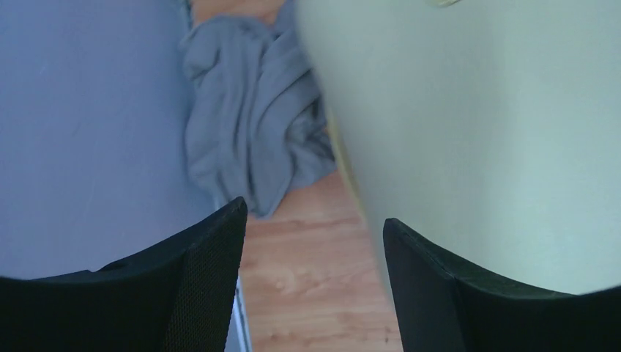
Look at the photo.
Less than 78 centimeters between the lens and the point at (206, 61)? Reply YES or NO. YES.
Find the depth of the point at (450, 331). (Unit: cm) About 7.3 centimeters from the camera.
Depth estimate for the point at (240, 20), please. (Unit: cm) Its depth is about 45.6 centimeters.
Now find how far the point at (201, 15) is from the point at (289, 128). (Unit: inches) That's roughly 10.4 inches.
